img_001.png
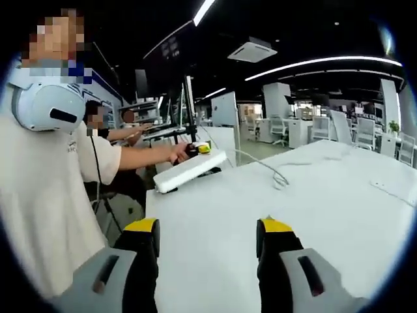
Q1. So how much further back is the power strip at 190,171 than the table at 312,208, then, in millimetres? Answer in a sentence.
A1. From the viewpoint, the power strip at 190,171 is farther than the table at 312,208 by approximately 133 mm.

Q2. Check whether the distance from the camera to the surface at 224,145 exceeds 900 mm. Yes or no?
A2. yes

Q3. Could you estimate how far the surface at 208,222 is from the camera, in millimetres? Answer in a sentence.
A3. The estimated depth of the surface at 208,222 from the camera is 241 mm.

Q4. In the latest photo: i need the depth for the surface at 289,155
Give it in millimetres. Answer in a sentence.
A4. The surface at 289,155 lies at roughly 549 mm from the camera.

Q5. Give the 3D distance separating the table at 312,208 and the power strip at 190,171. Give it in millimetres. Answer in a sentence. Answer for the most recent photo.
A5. The table at 312,208 and the power strip at 190,171 are 304 mm apart.

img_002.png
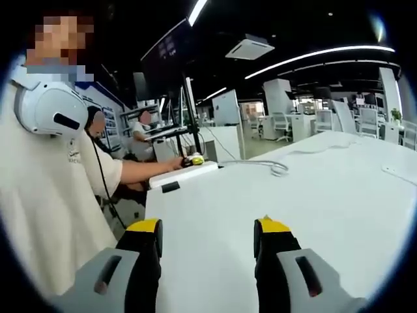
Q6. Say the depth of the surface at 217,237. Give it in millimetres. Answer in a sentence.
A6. The surface at 217,237 lies at roughly 175 mm from the camera.

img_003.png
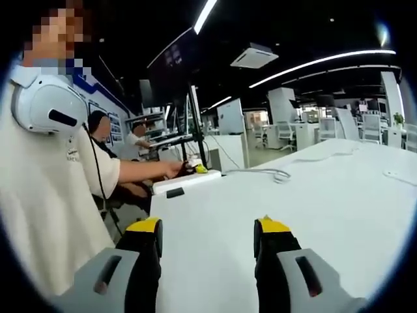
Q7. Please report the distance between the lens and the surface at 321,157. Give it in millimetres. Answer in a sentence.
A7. From the lens, the surface at 321,157 is about 410 mm away.

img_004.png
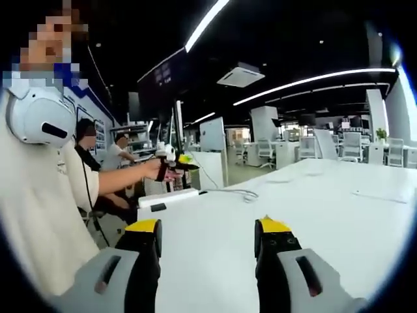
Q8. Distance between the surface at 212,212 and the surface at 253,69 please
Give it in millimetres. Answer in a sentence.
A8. Between the surface at 212,212 and the surface at 253,69, the distance is 3300 mm.

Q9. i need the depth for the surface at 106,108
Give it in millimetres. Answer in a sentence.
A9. Seen from the camera, the surface at 106,108 lies at a depth of 3251 mm.

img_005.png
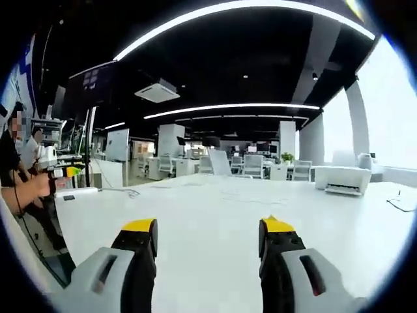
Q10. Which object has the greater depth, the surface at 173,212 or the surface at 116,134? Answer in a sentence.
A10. Of the surface at 173,212 and the surface at 116,134, the one with the larger depth is the surface at 116,134.

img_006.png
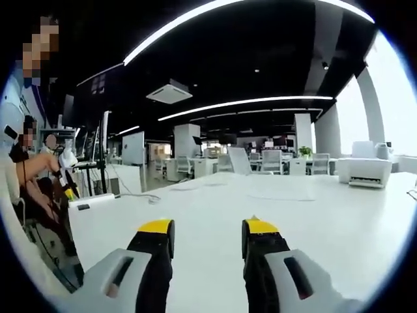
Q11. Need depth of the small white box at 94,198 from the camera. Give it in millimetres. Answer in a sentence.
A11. In camera coordinates, the small white box at 94,198 has a depth of 395 mm.

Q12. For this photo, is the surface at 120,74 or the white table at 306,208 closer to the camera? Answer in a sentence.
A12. Of the white table at 306,208 and the surface at 120,74, the one nearer the lens is the white table at 306,208.

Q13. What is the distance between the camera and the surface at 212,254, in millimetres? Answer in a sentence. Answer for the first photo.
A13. From the look of it, the surface at 212,254 is 168 mm from the camera.

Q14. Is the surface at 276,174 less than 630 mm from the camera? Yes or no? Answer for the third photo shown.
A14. yes

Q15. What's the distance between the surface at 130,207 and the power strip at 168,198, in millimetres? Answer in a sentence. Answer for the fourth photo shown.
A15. As the crow flies, the surface at 130,207 to the power strip at 168,198 is 704 mm.

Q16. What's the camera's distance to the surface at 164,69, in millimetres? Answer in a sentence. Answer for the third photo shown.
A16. The estimated depth of the surface at 164,69 from the camera is 834 mm.

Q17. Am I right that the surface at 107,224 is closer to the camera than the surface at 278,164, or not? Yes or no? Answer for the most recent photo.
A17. yes

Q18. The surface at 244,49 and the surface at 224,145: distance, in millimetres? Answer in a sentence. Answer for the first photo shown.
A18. The vector from the surface at 244,49 to the surface at 224,145 has a length of 2267 mm.

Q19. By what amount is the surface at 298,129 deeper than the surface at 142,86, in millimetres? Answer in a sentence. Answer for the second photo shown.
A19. How much farther the surface at 298,129 is than the surface at 142,86 from the camera: 1713 mm.

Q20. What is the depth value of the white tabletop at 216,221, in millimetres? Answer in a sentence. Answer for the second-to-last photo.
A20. The camera is separated from the white tabletop at 216,221 by 350 mm.

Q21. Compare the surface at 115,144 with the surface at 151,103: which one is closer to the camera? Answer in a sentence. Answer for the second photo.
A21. Between the surface at 115,144 and the surface at 151,103, the one closer to the camera is the surface at 115,144.

